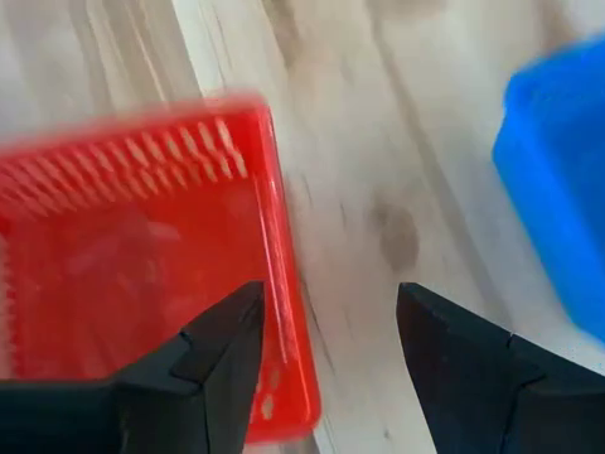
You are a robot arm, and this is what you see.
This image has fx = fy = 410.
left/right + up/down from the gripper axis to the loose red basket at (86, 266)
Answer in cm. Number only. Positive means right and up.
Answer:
-11.8, -3.0
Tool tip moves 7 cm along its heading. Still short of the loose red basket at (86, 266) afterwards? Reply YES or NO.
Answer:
YES.
